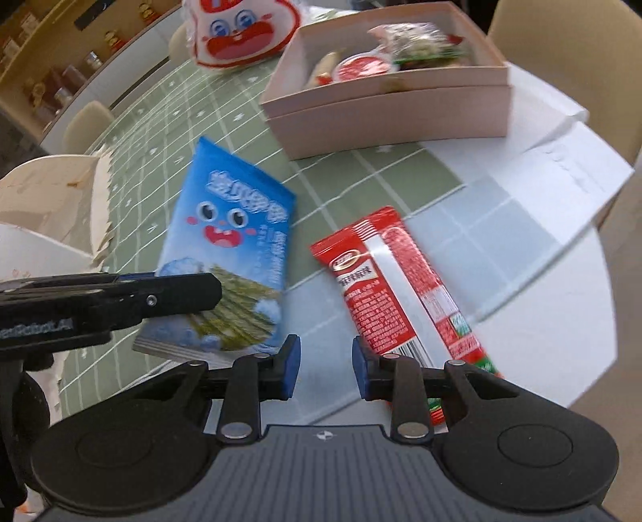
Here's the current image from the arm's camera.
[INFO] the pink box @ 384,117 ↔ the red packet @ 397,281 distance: 13.2 cm
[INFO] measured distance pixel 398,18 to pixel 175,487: 42.6 cm
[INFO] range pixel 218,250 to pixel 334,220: 9.2 cm
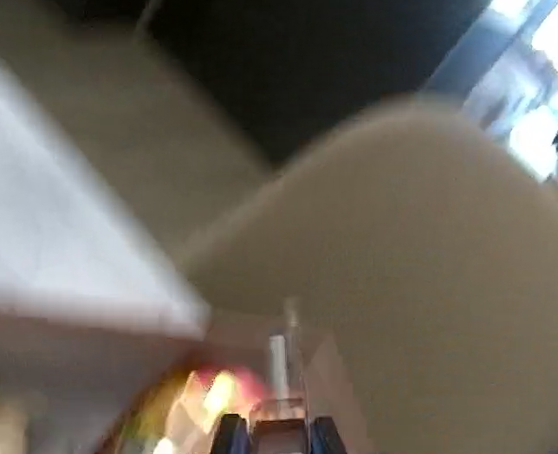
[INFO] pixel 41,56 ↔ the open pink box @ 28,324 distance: 194.8 cm
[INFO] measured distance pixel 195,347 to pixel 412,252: 37.9 cm
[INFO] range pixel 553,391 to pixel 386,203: 24.8 cm
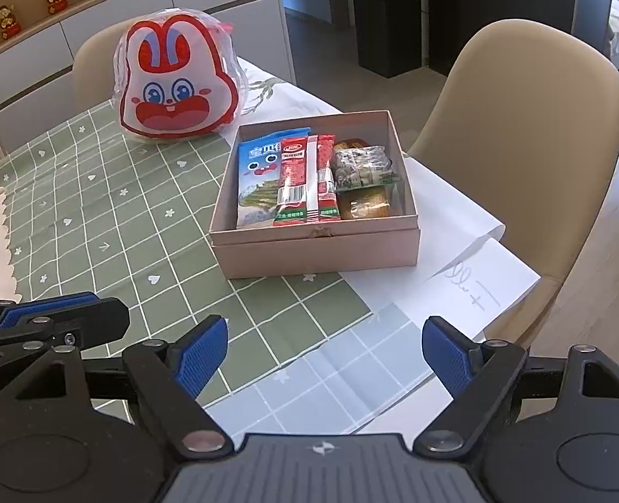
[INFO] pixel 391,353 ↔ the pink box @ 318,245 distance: 12.1 cm
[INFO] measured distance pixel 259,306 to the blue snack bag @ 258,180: 13.9 cm
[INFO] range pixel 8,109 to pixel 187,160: 116.3 cm
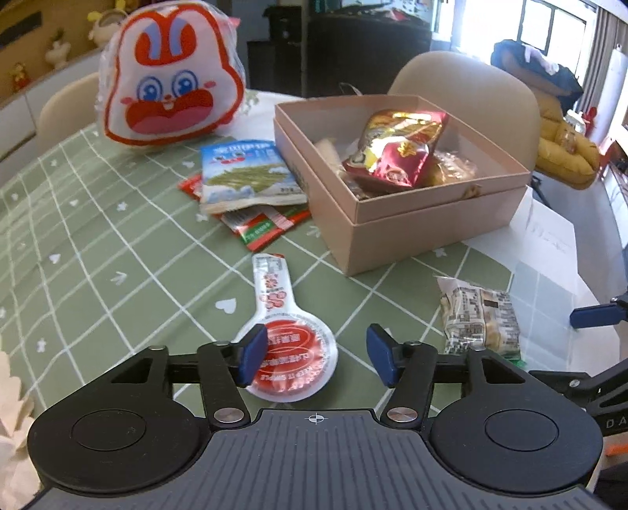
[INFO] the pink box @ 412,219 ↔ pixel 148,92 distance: 35.4 cm
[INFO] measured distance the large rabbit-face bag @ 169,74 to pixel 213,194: 21.5 cm
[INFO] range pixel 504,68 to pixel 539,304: 214.0 cm
